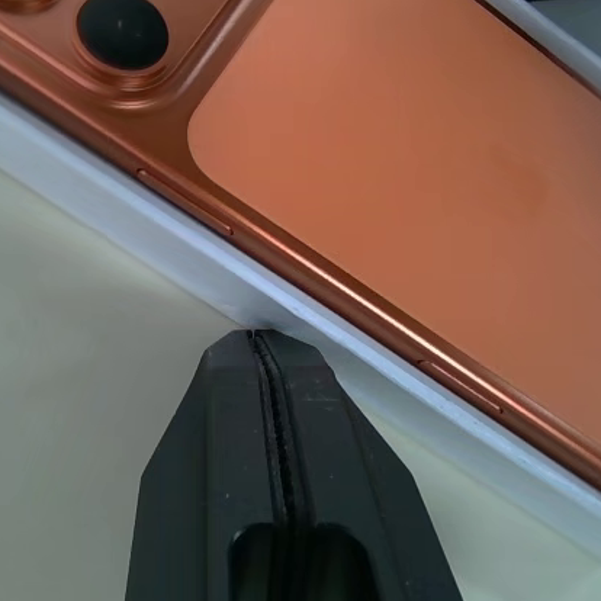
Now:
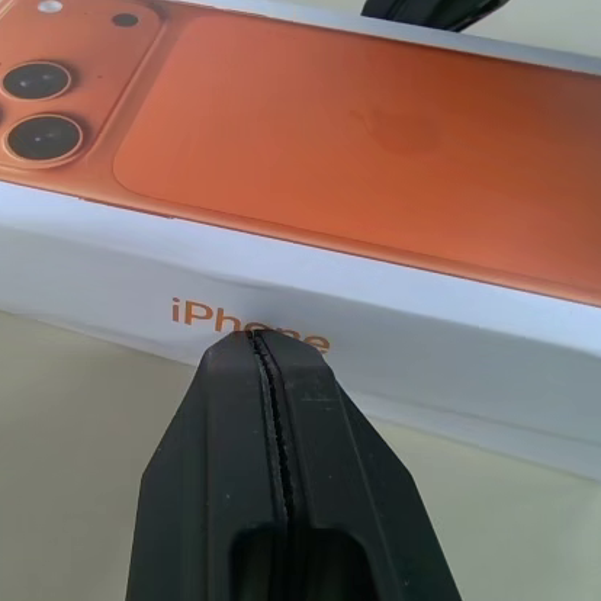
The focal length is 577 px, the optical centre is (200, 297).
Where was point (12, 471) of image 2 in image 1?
out of view
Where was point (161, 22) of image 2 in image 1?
out of view
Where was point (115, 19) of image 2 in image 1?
out of view
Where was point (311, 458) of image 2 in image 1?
on the gripper
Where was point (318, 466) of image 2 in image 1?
on the gripper
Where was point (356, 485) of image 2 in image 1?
on the gripper
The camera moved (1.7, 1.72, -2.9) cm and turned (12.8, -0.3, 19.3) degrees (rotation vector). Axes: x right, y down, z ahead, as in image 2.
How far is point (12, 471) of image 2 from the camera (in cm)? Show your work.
In image 1: out of view, so can't triangulate
Estimated depth: about 11.0 cm
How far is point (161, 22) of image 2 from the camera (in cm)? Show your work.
In image 1: out of view, so can't triangulate
Estimated depth: about 13.7 cm
